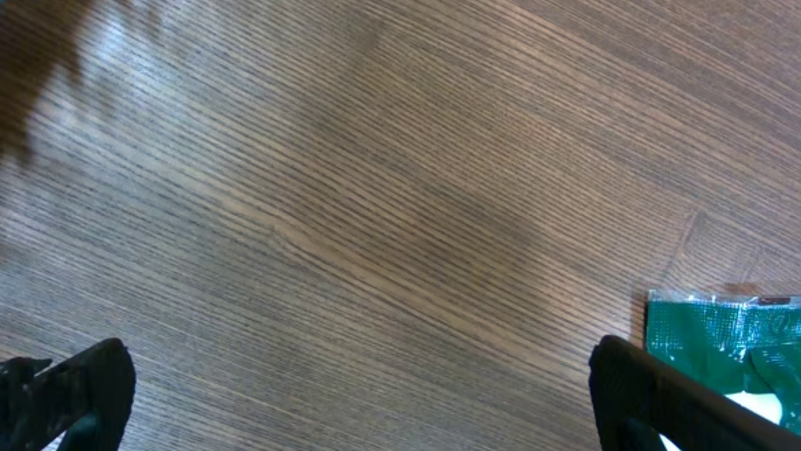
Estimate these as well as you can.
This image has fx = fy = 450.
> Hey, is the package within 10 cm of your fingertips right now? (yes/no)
no
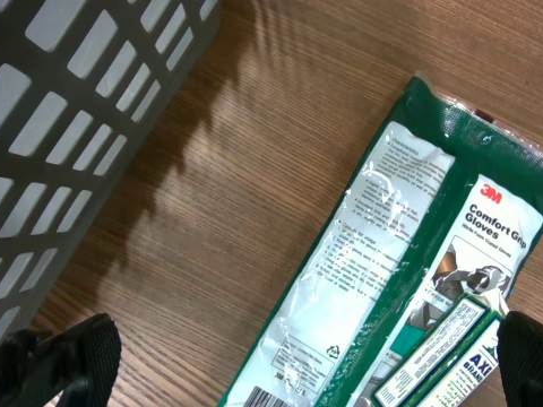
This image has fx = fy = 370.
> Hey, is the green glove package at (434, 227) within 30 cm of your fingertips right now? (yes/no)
yes
